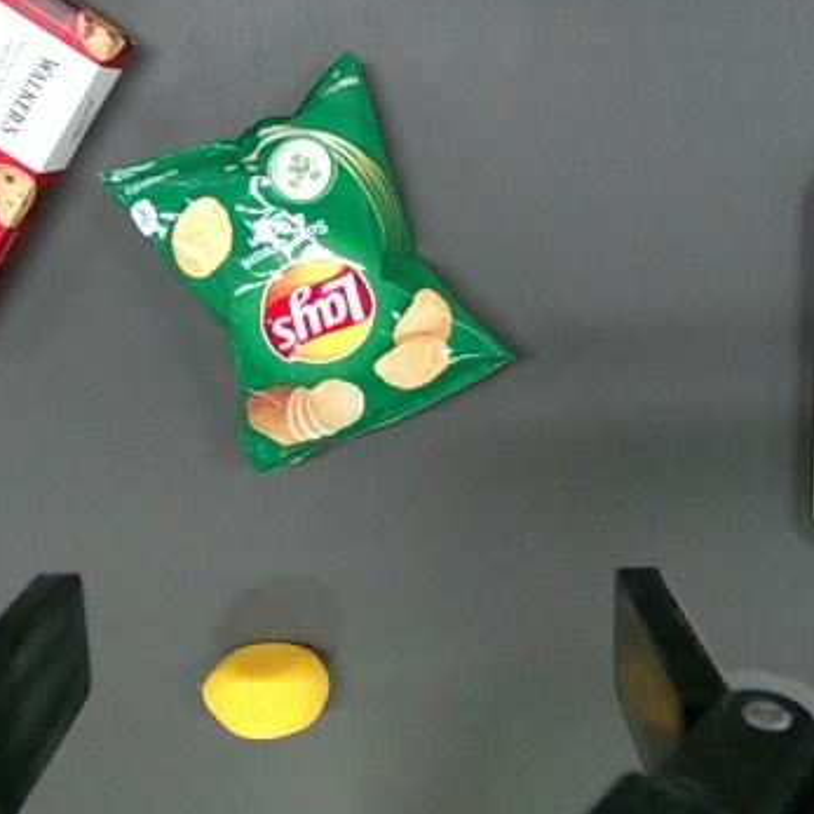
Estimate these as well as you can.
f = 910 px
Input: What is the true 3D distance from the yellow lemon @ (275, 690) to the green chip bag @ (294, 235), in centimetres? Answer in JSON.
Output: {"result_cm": 28.4}
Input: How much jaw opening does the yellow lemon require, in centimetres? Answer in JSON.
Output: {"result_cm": 5.4}
